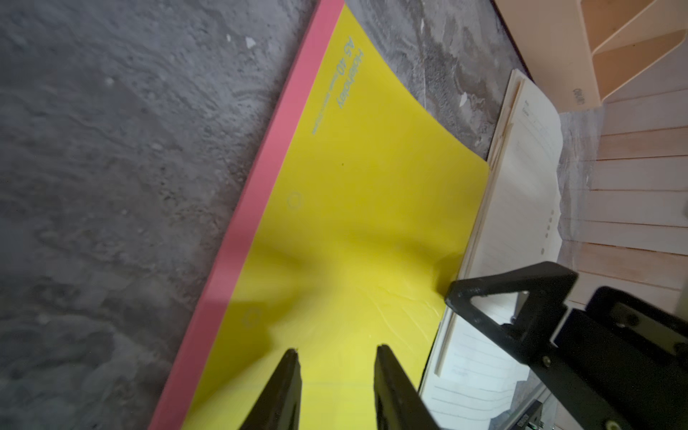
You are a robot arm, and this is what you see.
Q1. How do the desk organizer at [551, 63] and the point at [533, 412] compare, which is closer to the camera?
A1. the desk organizer at [551, 63]

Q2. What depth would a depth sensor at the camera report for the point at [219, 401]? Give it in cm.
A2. roughly 9.4 cm

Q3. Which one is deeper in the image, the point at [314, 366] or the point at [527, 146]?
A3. the point at [527, 146]

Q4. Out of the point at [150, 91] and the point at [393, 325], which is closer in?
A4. the point at [150, 91]

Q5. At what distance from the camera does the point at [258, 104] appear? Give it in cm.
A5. roughly 9.3 cm

